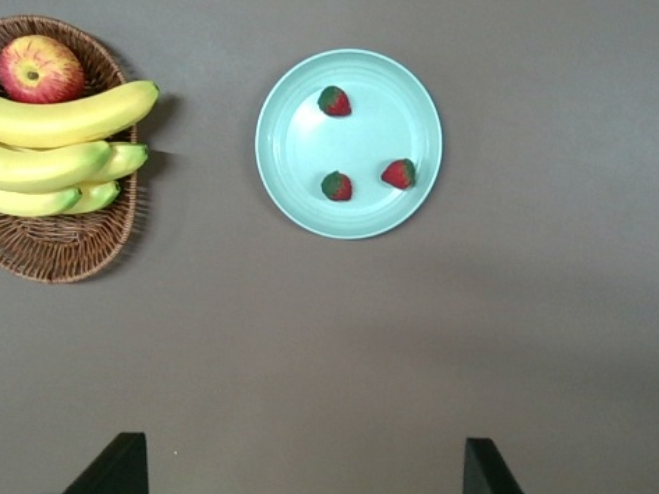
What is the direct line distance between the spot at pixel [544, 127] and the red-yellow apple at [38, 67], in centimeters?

About 52.0 centimeters.

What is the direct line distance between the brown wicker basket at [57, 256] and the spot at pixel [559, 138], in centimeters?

About 57.7 centimeters.

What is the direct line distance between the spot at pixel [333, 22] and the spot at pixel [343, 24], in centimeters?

About 1.0 centimeters.

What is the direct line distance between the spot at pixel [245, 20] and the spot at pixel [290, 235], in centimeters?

About 23.6 centimeters.

